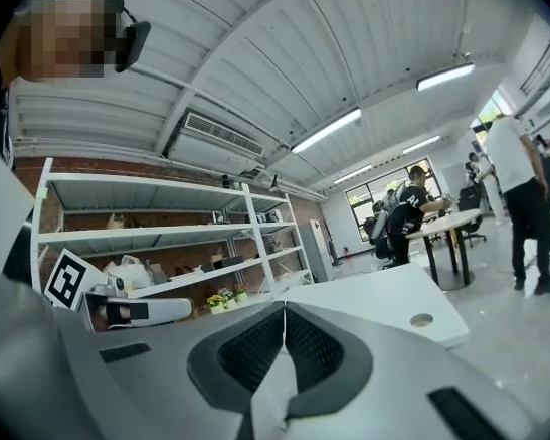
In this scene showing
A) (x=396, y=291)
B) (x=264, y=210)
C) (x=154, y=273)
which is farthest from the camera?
(x=264, y=210)

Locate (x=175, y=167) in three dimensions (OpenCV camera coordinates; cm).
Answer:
(-145.2, -77.4, 197.8)

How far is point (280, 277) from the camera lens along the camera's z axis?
2.41 meters

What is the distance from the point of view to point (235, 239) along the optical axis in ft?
7.80

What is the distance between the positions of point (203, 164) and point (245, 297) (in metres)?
2.01

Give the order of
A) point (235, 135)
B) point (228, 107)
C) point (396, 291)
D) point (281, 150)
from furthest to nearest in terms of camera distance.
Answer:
1. point (281, 150)
2. point (235, 135)
3. point (228, 107)
4. point (396, 291)

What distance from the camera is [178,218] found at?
1.79 meters

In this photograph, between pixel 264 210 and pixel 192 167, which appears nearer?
pixel 192 167

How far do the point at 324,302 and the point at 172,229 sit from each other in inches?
47.81

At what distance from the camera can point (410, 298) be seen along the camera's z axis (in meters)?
0.35

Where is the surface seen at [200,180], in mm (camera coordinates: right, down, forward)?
(-1183, -631, 2286)

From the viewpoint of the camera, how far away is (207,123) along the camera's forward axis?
1645mm

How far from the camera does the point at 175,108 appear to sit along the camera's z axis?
1.30 metres

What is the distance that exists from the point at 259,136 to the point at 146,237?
88.59 inches

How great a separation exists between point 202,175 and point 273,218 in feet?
4.50

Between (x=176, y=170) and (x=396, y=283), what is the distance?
8.784 feet

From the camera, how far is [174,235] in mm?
1247

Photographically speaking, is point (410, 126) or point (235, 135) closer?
point (235, 135)

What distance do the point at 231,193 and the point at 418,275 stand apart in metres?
1.81

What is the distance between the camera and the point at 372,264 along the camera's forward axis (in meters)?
3.49

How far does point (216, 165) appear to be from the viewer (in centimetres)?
232.4

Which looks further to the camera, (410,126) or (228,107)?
(410,126)

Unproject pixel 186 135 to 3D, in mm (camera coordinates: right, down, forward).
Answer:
(-1088, -1043, 1623)
